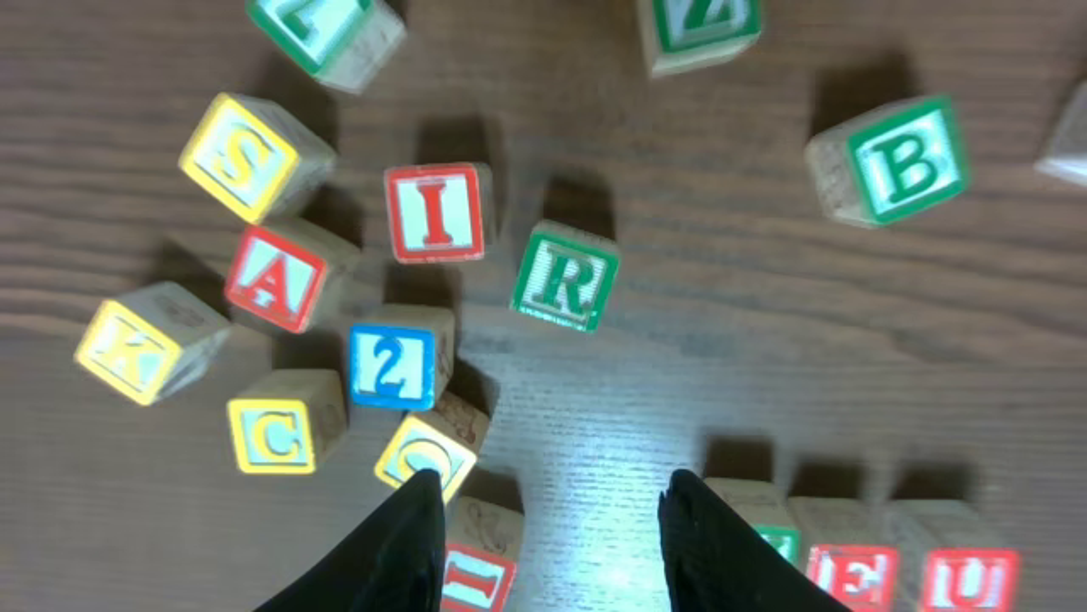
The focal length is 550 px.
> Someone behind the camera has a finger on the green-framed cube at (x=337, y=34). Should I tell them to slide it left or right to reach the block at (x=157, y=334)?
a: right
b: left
b
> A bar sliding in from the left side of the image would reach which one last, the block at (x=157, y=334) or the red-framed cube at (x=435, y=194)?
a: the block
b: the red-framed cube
b
